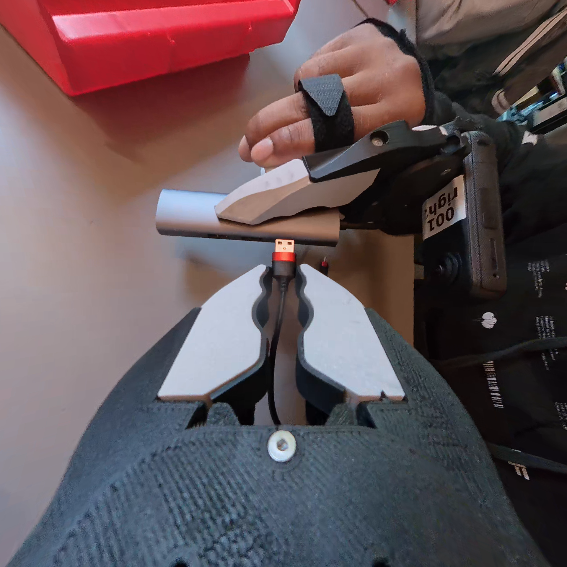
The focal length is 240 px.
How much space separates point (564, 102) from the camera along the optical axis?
0.90 m

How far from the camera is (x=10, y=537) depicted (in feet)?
0.36

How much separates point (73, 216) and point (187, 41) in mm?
135

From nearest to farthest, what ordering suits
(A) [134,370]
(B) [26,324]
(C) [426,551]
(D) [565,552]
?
(C) [426,551] < (A) [134,370] < (B) [26,324] < (D) [565,552]

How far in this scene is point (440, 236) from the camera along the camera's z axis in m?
0.16

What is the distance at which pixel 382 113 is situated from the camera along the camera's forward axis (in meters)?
0.13

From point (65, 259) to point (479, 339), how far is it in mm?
389

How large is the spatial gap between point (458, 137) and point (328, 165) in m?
0.08

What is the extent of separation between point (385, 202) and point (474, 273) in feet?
0.23

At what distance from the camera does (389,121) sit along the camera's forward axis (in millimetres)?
133

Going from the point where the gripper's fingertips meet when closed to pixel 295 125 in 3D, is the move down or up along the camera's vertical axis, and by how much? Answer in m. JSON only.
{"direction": "up", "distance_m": 0.076}

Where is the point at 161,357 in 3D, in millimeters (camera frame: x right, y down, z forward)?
(-37, 23, 73)

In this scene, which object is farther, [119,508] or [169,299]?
[169,299]

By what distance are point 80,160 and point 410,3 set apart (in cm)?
76.7

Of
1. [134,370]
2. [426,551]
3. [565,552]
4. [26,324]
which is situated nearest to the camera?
[426,551]

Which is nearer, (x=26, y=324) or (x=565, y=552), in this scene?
(x=26, y=324)

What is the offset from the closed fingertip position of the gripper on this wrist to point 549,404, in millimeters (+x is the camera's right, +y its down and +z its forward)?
(253, 124, 82)

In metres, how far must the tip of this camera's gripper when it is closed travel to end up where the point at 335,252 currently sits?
0.13

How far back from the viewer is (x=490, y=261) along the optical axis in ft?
0.45

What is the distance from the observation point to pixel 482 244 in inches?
5.38

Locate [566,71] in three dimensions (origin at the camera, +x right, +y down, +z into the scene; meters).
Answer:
(1.179, -0.885, 0.992)

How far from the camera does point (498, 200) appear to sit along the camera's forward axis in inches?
5.70

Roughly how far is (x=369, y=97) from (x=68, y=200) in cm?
18.6

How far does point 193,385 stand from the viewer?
6.6 centimetres

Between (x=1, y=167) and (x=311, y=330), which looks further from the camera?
(x=1, y=167)

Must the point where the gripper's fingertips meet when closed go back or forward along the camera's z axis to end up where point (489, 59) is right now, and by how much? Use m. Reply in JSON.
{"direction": "forward", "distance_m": 0.518}

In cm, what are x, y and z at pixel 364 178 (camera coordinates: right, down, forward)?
(4.5, -5.8, 13.1)
